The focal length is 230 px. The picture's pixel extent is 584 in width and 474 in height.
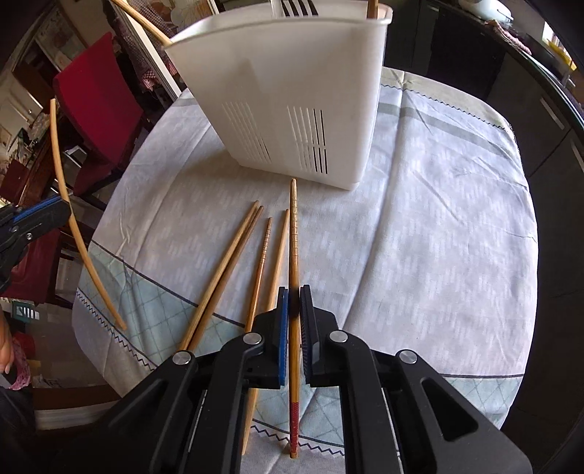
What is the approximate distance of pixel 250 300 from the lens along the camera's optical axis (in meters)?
0.188

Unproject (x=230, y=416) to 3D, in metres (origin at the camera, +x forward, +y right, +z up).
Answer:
(0.046, -0.016, -0.047)

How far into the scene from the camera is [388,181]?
20.1 centimetres

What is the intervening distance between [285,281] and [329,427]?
0.453ft

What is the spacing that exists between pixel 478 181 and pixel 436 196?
2.84 inches

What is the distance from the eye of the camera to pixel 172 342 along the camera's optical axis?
186 millimetres

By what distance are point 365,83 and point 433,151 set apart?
169 millimetres

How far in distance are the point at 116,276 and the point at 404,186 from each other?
349 millimetres

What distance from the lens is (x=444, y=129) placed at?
0.692 ft

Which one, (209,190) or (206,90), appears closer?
(206,90)

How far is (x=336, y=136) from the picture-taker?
0.456 ft

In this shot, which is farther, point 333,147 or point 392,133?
point 392,133

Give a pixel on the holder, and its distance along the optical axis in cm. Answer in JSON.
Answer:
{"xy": [285, 102], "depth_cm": 12.3}

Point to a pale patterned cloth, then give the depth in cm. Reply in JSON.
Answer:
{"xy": [438, 219], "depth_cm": 18.0}

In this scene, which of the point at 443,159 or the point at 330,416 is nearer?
the point at 330,416

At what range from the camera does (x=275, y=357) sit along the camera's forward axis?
74mm

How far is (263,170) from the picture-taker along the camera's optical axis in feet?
0.751

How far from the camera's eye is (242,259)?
20.1 centimetres

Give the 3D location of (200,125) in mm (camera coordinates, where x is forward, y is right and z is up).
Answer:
(282, -133, 170)

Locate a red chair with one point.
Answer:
(99,95)

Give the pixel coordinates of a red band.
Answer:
[294, 419]
